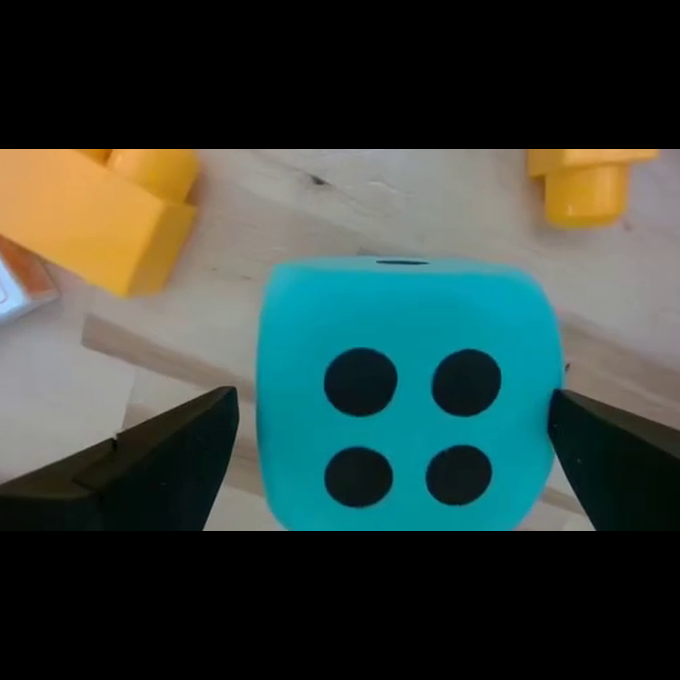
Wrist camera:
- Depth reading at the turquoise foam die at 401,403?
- Roughly 0.102 m.
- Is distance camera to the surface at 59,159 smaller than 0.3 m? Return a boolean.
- True
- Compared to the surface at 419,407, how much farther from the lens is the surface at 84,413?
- Roughly 0.091 m.
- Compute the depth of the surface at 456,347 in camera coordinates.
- Roughly 0.100 m.
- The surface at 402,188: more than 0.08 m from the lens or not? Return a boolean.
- True
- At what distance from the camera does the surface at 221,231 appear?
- Roughly 0.171 m.
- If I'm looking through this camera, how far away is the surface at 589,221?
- Roughly 0.144 m.
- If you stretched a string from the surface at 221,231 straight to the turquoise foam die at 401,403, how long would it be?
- Roughly 0.110 m.
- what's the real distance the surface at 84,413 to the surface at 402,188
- Roughly 0.170 m.
